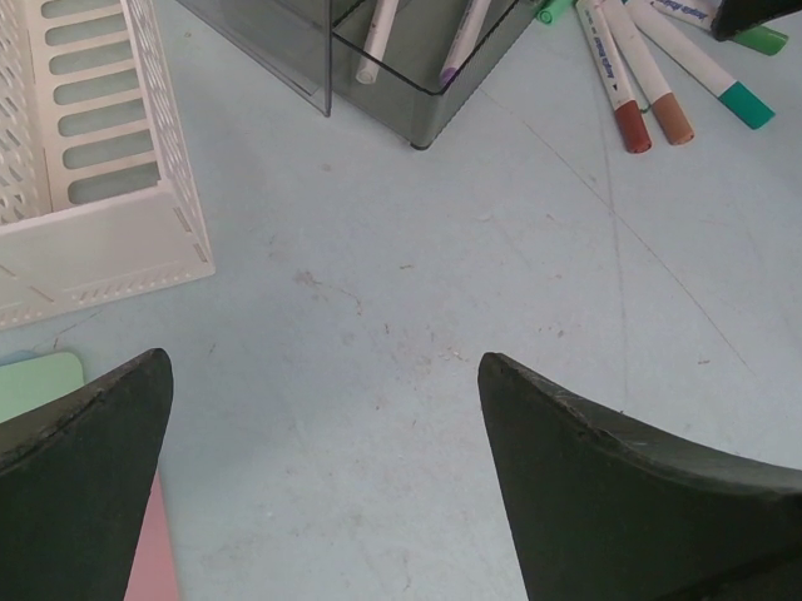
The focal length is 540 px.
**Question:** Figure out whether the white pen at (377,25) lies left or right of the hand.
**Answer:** Right

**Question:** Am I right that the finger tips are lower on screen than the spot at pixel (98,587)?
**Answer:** No

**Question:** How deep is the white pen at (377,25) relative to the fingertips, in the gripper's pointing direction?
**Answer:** Roughly 258 mm

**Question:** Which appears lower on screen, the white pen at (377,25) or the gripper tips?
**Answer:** The gripper tips

